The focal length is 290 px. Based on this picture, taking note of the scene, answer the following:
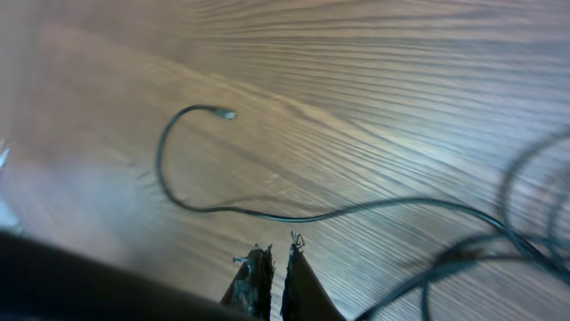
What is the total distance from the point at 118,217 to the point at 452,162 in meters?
0.461

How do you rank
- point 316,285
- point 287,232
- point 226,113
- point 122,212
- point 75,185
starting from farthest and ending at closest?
1. point 75,185
2. point 122,212
3. point 226,113
4. point 287,232
5. point 316,285

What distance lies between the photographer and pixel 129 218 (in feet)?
1.436

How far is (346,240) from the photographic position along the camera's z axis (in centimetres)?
27.5

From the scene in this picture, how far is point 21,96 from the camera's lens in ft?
2.203

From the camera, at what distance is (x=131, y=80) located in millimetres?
465

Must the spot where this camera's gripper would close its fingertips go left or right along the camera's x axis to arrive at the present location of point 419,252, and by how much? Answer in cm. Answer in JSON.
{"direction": "right", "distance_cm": 11.7}

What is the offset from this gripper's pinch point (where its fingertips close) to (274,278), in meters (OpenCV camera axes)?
(-0.008, 0.093, 0.214)

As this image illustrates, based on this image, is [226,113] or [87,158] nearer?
[226,113]

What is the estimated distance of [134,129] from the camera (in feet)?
1.481

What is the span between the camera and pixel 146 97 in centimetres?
44.2

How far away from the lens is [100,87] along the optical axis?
509 mm

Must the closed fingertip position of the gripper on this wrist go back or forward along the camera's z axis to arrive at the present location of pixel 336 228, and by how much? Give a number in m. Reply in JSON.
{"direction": "forward", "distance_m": 0.186}

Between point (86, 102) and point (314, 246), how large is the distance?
49.6 centimetres

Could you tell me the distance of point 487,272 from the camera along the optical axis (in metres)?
0.221

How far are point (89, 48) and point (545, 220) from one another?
2.277ft

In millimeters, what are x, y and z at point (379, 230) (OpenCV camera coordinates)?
(89, 65, 262)

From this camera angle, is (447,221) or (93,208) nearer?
(447,221)

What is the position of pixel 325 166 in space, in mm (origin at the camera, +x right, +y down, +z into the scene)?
(44, 7, 292)

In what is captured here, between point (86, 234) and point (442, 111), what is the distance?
1.831 feet

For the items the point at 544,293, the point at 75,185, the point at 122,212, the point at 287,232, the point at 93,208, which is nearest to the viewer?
the point at 544,293

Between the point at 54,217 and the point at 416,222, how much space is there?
63.3 cm

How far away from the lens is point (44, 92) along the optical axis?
0.614 metres

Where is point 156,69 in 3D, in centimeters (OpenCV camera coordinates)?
(-19.1, -13.6, 43.7)

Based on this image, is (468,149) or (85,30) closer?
(468,149)

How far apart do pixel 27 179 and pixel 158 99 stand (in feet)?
1.443

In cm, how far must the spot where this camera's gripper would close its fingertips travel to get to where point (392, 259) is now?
19.5
